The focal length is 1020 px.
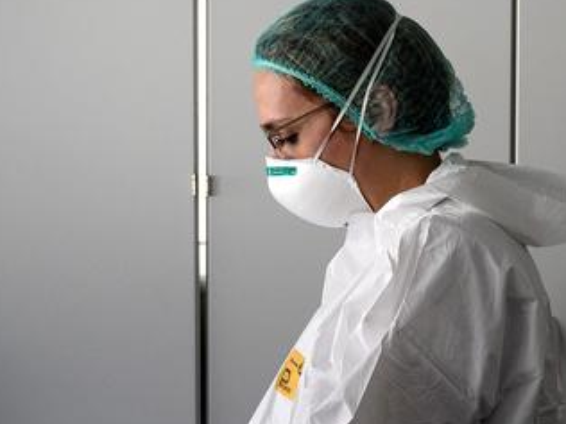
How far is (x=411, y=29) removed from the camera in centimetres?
130

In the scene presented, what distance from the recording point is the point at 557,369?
1.22 meters

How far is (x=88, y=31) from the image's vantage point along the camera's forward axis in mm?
1819

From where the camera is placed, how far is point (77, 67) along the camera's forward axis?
1.82 metres

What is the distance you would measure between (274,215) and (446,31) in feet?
1.44

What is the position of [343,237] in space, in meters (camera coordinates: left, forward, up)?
(-0.11, 1.81, -0.04)

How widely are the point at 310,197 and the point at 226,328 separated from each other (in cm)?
53

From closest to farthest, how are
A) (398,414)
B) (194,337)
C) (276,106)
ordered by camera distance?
(398,414), (276,106), (194,337)

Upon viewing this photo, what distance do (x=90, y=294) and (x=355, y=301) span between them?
2.64 feet

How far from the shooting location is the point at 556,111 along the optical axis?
5.94ft

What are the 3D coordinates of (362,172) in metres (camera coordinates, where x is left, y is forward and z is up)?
(-0.10, 1.32, 0.05)

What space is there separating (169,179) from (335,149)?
573 millimetres

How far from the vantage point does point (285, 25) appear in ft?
4.28

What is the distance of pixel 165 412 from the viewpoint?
180 centimetres

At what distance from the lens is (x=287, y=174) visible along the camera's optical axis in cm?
135

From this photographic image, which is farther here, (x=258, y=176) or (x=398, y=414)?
(x=258, y=176)

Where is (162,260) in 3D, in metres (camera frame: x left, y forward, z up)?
(0.22, 1.81, -0.09)

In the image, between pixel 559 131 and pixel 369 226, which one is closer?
pixel 369 226

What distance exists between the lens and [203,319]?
183cm

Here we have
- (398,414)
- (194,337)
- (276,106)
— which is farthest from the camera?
(194,337)

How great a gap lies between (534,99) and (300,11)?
0.65m

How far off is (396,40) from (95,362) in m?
0.85
